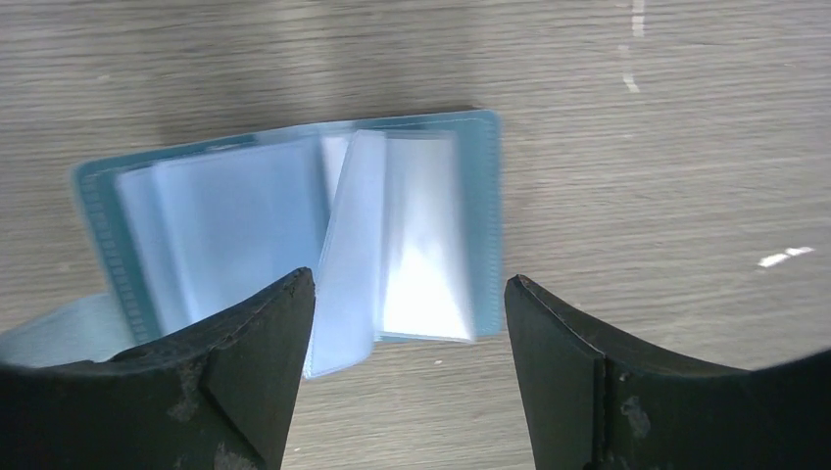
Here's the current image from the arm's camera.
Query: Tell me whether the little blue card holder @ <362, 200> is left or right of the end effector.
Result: Left
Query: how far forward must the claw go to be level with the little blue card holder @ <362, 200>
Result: 4.3 cm
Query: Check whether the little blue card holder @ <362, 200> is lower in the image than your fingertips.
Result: No
